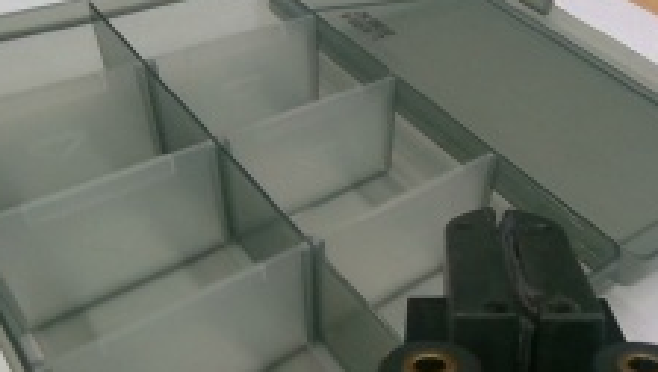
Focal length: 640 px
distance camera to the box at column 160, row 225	195 mm
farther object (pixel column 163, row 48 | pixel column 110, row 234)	Pixel column 163, row 48
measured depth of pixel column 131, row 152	235 mm
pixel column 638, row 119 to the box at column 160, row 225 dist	198 mm
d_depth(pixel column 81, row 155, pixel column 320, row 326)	47 mm
